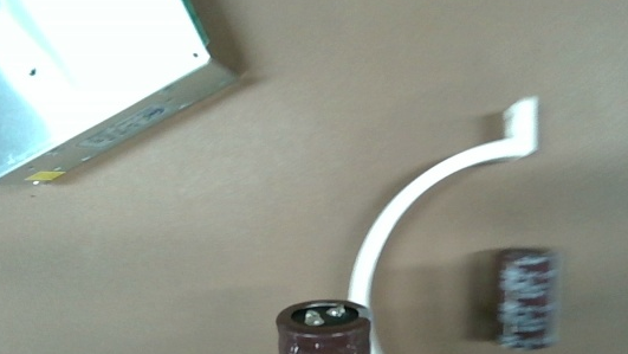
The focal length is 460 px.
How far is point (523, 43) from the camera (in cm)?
22.8
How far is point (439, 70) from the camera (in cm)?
23.3
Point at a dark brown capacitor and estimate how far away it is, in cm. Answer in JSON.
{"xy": [525, 271], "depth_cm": 21.6}
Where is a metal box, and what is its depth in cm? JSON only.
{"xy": [91, 52], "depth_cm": 20.7}
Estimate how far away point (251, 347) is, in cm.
26.1
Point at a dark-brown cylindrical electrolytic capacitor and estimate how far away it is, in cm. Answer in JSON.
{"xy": [323, 333], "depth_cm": 13.0}
